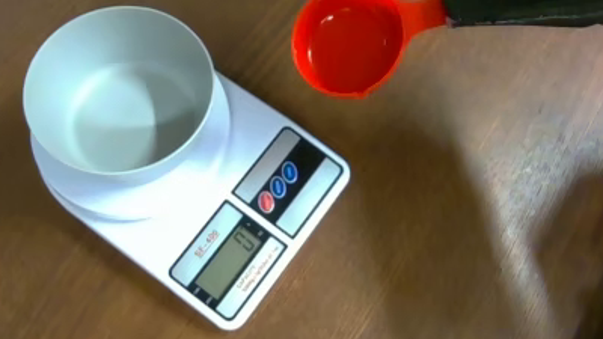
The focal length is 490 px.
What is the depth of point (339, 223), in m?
0.368
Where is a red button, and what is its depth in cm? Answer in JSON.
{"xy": [267, 202], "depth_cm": 35.3}
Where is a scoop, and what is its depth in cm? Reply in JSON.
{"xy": [358, 26], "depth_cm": 26.4}
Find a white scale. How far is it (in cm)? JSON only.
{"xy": [210, 225], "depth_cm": 34.5}
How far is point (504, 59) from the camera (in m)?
0.407
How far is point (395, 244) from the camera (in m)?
0.363
